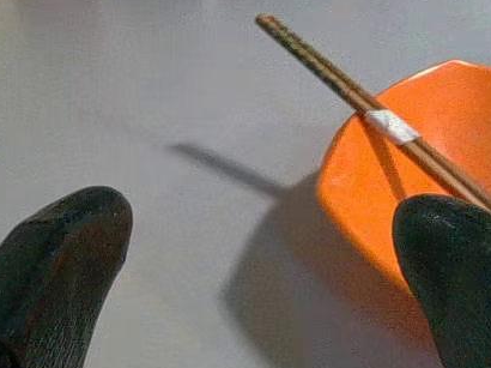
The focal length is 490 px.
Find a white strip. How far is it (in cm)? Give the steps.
Position in the image: (382, 120)
Endpoints: (372, 110), (411, 140)
Span in the image = √((411 - 372)² + (140 - 110)²) = 49 px
Actual span ≈ 2.3 cm
Depth = focal length × actual span / span in the image = 490 × 2.3 / 49 = 23.0 cm
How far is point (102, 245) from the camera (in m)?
0.092
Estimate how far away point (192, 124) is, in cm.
36.4
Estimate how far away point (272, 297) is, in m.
0.227
